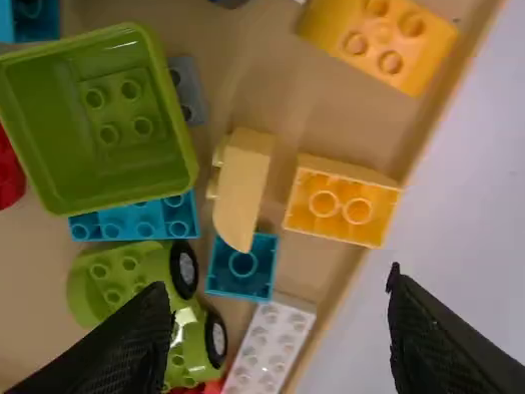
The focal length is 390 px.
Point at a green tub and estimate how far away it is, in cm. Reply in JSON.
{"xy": [92, 123], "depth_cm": 16.6}
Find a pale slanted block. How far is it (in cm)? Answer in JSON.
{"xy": [242, 188], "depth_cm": 16.5}
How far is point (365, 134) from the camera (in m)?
0.188
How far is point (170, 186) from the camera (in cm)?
15.4
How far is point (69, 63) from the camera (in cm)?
15.8
